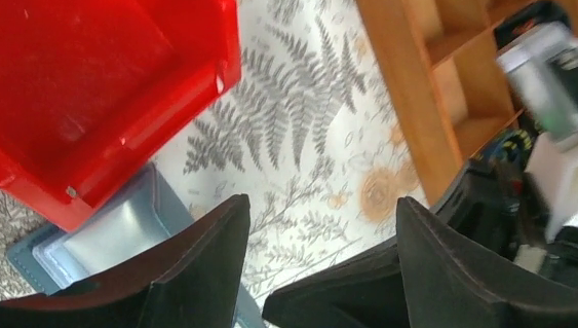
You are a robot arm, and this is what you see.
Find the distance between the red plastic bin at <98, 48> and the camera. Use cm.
24.2
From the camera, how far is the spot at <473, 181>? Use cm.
16.1
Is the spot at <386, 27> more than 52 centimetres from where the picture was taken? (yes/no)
No.
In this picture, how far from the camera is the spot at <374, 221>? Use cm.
36.3
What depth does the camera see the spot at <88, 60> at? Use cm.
24.0
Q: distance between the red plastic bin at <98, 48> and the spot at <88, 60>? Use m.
0.008
